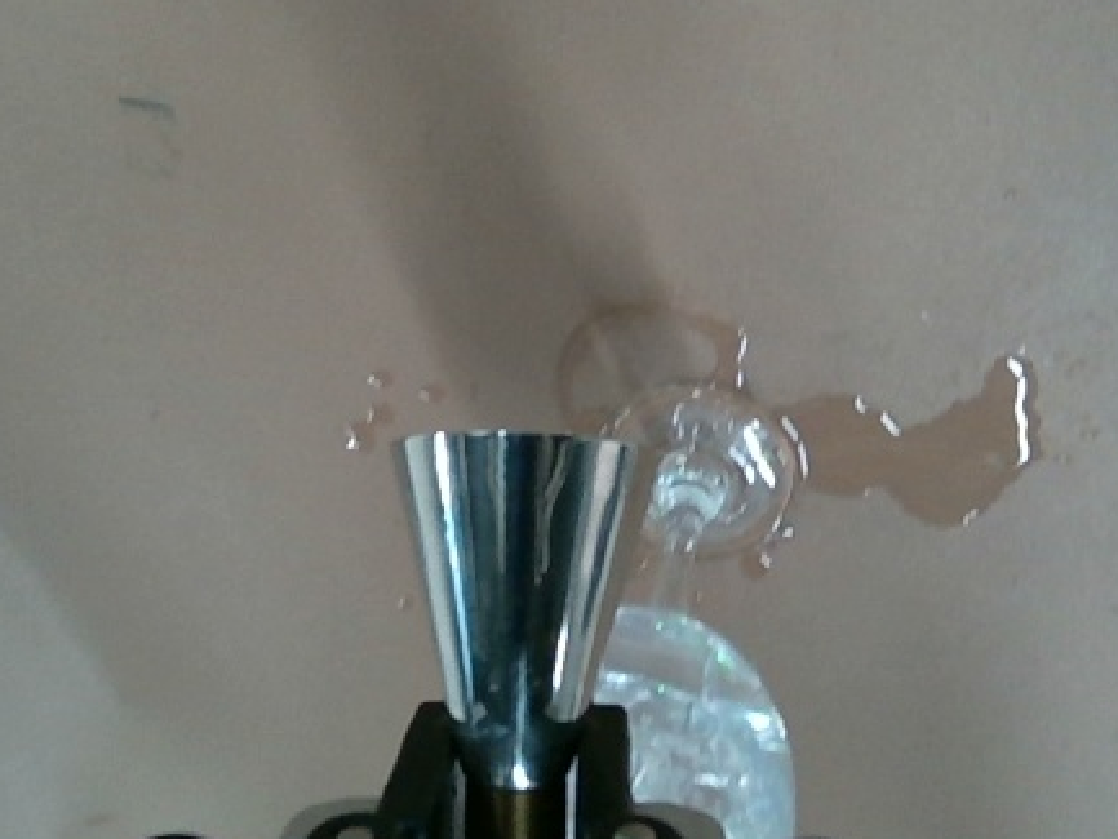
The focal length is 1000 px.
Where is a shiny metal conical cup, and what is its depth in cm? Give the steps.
Pixel: (525, 517)
Opposite edges: (526, 434), (526, 788)
Apparent span = 788 - 434 = 354 px
True span ≈ 5.0 cm
Distance from the camera = focal length * true span / apparent span = 1000 * 5.0 / 354 = 14.1 cm
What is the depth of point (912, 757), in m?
0.39
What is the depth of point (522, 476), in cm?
13.5
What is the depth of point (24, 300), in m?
0.37
